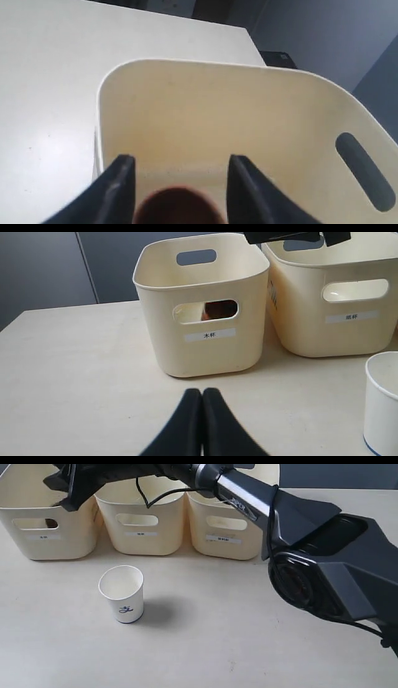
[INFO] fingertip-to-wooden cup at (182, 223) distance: 0.215 m
